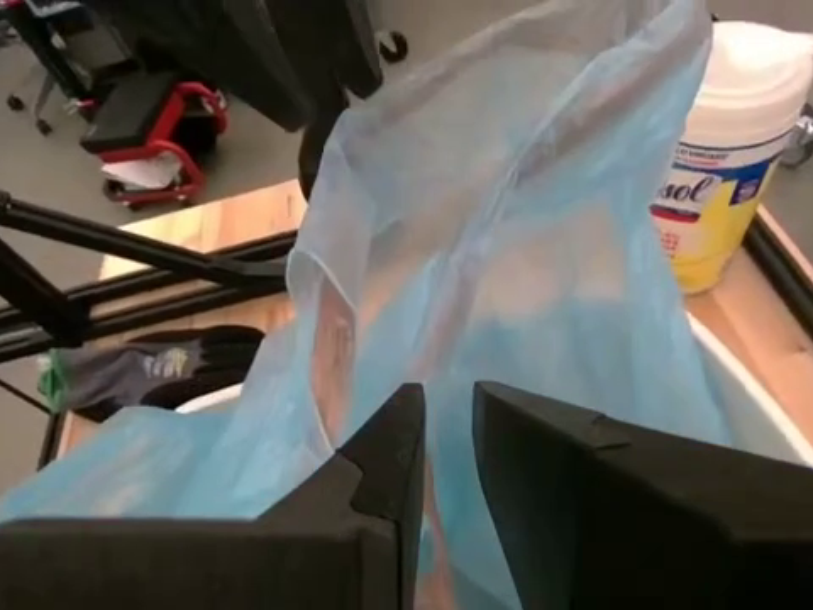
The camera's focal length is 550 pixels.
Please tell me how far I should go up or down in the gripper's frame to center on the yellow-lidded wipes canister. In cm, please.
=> Up 7.6 centimeters
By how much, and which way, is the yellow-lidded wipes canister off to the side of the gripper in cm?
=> Right 23.6 centimeters
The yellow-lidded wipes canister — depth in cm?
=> 36.8 centimeters
